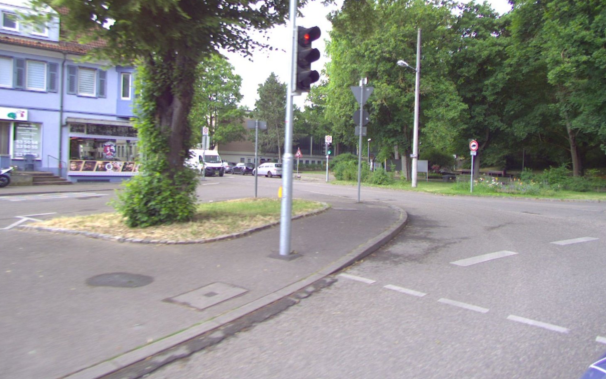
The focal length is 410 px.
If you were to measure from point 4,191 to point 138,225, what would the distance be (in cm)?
1289

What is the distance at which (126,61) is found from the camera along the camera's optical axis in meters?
6.67

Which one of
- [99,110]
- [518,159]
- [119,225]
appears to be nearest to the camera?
[119,225]

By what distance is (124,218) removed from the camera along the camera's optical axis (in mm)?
8165

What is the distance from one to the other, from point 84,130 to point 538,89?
113 feet

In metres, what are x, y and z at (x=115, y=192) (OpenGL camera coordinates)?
(-3.84, -0.06, -8.17)

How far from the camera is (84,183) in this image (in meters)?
22.5

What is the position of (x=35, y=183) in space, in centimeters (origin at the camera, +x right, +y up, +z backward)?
(-1349, 28, -1979)

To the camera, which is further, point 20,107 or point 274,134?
point 274,134

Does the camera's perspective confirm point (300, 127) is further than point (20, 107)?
Yes

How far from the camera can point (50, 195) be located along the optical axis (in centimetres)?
1650

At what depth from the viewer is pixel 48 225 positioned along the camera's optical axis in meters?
8.49

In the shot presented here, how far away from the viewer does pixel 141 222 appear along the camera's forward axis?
793 centimetres

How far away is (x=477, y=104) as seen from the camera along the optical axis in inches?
1334

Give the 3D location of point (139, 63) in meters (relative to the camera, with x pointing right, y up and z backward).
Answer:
(-3.19, 2.37, -7.70)

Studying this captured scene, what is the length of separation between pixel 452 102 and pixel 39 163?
27.3 m

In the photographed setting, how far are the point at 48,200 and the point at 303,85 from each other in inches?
508

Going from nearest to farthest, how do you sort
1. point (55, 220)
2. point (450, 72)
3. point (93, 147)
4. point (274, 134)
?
point (55, 220)
point (93, 147)
point (450, 72)
point (274, 134)

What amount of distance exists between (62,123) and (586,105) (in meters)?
29.3

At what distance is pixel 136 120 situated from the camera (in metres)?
8.12

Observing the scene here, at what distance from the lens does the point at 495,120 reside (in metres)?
33.3

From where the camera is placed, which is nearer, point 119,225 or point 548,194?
point 119,225

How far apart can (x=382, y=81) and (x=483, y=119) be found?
8491mm
